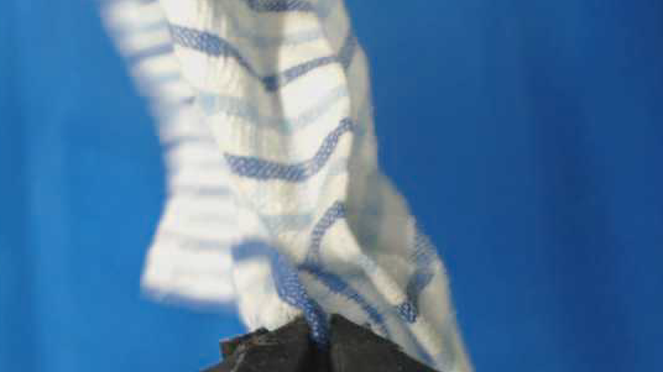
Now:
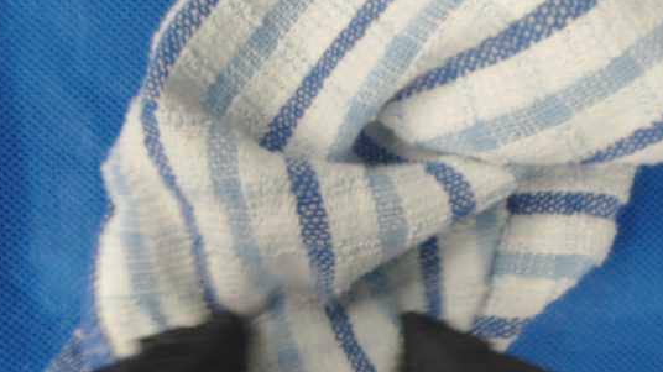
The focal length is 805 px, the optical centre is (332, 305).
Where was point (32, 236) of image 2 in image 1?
out of view
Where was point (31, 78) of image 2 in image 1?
[49, 325]
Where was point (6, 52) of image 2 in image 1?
[39, 316]
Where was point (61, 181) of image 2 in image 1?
[60, 366]
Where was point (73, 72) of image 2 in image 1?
[66, 322]
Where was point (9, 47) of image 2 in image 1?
[40, 314]
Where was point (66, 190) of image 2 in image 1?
[62, 370]
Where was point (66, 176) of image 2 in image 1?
[62, 364]
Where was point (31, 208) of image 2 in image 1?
out of view
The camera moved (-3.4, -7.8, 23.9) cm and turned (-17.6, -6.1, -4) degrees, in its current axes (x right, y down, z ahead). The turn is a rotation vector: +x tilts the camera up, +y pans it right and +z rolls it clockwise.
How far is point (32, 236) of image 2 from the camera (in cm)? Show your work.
In image 1: out of view, so can't triangulate
Depth by eye ≈ 17.2 cm
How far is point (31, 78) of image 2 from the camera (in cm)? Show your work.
In image 1: (49, 325)
Lens distortion: small
With the camera's turn undone = (49, 325) rotated by (17.6, 6.1, 4) degrees = (141, 57)
Parallax in x = 141 - 31 = 110 px
Pixels from centre = 141 - 332 = -191 px
Depth = (focal length · move right - pixels from centre · move ahead) / parallax = (805 · (-3.4) - (-191) · 23.9) / 110 = (-2737 - (-4564.9)) / 110 = 1827.9 / 110 = 16.6 cm
